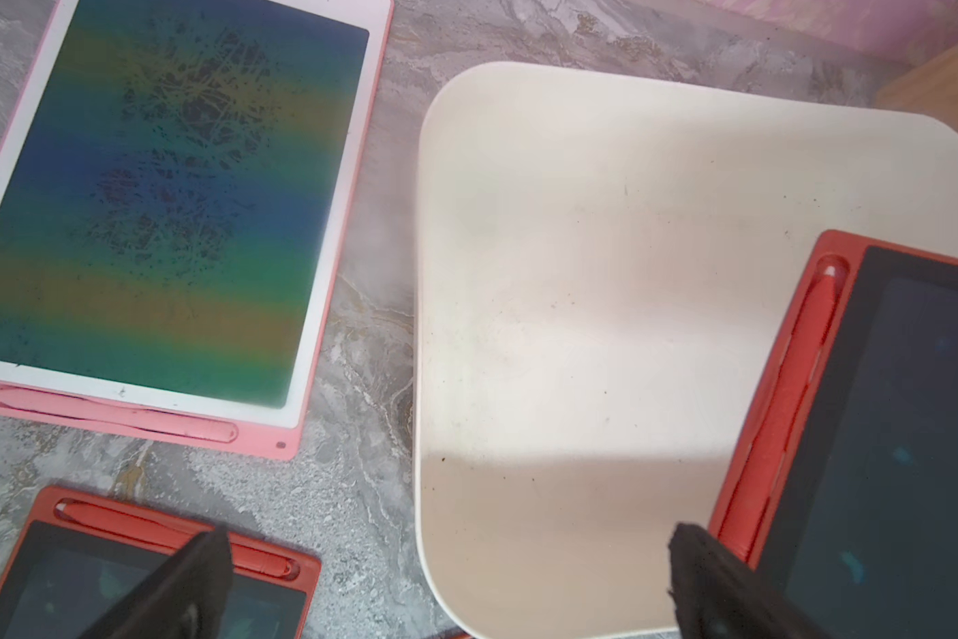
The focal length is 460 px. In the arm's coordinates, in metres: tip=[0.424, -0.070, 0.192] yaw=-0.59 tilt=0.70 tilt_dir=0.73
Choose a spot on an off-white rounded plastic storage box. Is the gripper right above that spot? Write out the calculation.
Off-white rounded plastic storage box: pixel (625, 206)
Going straight down, the gripper lands at: (386, 449)
Gap right in the picture ≈ 0.161 m
Gap up in the picture ≈ 0.148 m
Picture right, in the arm's axes = (cos(yaw), sin(yaw)) = (cos(-0.59), sin(-0.59)) = (0.831, -0.556)
Picture up, in the arm's axes = (-sin(yaw), cos(yaw)) = (0.556, 0.831)
Move = gap right * picture right + gap up * picture up = 0.161 * (0.831, -0.556) + 0.148 * (0.556, 0.831) = (0.216, 0.033) m
Goal = tip + move = (0.424, -0.070) + (0.216, 0.033) = (0.640, -0.037) m
Distance to move = sqrt(0.216^2 + 0.033^2) = 0.219 m
Lined up (within 0.02 m)? 0.219 >= 0.02, so no
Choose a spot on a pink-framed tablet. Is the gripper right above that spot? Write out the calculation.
Pink-framed tablet: pixel (139, 289)
Going straight down, the gripper lands at: (386, 449)
Gap right in the picture ≈ -0.137 m
Gap up in the picture ≈ 0.082 m
Picture right, in the arm's axes = (cos(yaw), sin(yaw)) = (cos(-0.59), sin(-0.59)) = (0.831, -0.556)
Picture up, in the arm's axes = (-sin(yaw), cos(yaw)) = (0.556, 0.831)
Move = gap right * picture right + gap up * picture up = -0.137 * (0.831, -0.556) + 0.082 * (0.556, 0.831) = (-0.068, 0.144) m
Goal = tip + move = (0.424, -0.070) + (-0.068, 0.144) = (0.356, 0.074) m
Distance to move = sqrt((-0.068)^2 + 0.144^2) = 0.159 m
Lined up (within 0.02 m)? 0.159 >= 0.02, so no
